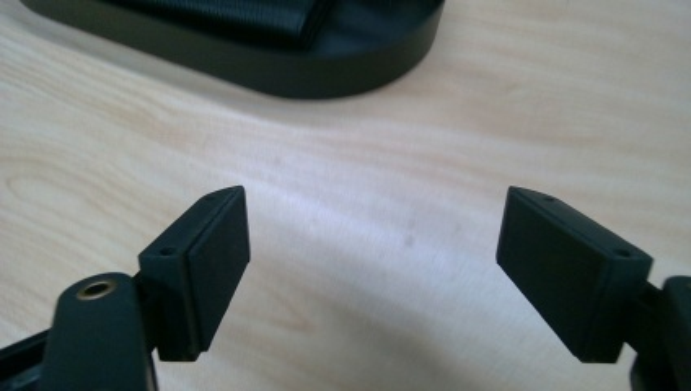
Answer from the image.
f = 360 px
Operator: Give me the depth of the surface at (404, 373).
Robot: Roughly 4.9in.
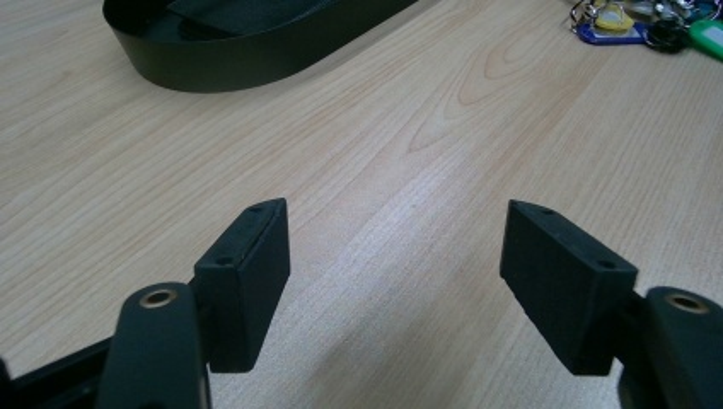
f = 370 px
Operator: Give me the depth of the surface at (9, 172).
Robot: Roughly 7.2in.
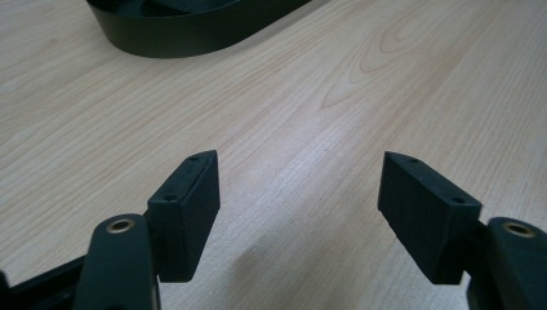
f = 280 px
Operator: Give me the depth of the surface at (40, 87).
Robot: Roughly 7.6in.
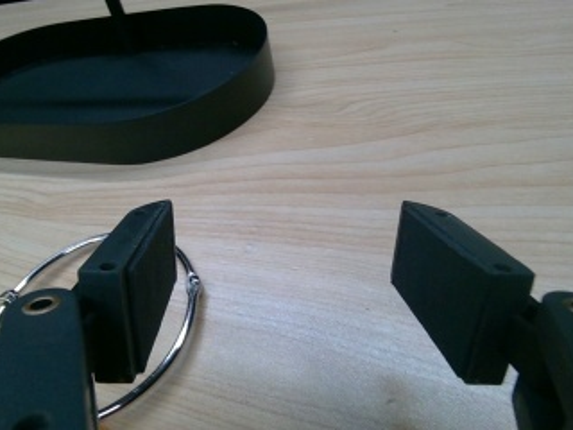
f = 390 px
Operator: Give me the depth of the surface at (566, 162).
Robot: Roughly 6.9in.
